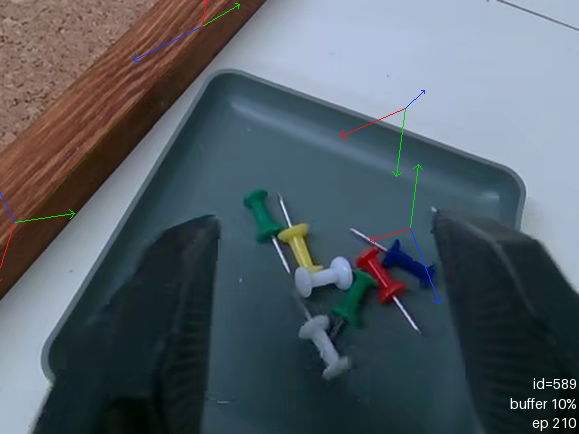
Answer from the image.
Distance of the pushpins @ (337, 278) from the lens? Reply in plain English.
The camera's distance to the pushpins @ (337, 278) comes out to 0.136 m.
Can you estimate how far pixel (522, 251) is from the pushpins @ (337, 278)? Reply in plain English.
The actual distance between the pushpins @ (337, 278) and pixel (522, 251) is close to 0.064 m.
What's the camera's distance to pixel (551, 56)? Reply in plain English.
Pixel (551, 56) appears at a camera distance of 0.181 m.
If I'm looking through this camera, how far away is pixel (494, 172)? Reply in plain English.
Seen from the camera, pixel (494, 172) lies at a depth of 0.147 m.
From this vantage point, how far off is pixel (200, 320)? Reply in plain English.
Along the camera's viewing axis, pixel (200, 320) is 0.082 m out.
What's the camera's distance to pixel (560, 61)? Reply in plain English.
The distance from the camera to pixel (560, 61) is 0.181 m.
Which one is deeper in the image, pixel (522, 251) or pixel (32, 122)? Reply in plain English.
In this photo, of pixel (32, 122) and pixel (522, 251), the more distant one is pixel (32, 122).
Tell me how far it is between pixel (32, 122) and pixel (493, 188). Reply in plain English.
Pixel (32, 122) and pixel (493, 188) sit about 0.125 m from each other.
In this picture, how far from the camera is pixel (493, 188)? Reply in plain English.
Along the camera's viewing axis, pixel (493, 188) is 0.149 m out.
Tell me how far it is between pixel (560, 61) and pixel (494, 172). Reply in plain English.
As the crow flies, pixel (560, 61) to pixel (494, 172) is 0.065 m.
